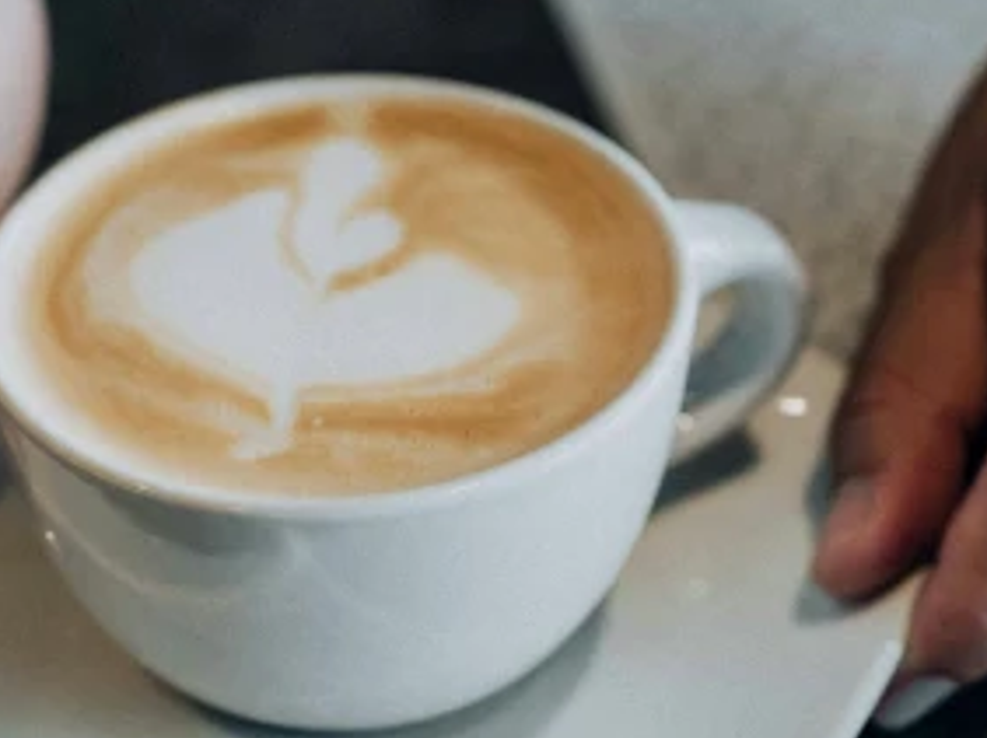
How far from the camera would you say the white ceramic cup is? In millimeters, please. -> about 435 millimetres
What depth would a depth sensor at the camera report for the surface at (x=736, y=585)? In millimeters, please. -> about 488 millimetres
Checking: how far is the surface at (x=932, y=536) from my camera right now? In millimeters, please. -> about 488 millimetres
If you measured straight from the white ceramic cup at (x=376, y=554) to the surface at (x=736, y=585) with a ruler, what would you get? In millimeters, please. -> about 76 millimetres
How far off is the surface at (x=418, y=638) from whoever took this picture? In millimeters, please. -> about 446 millimetres
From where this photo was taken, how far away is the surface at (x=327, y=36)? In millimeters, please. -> about 672 millimetres
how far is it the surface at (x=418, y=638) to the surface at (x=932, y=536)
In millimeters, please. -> about 87 millimetres
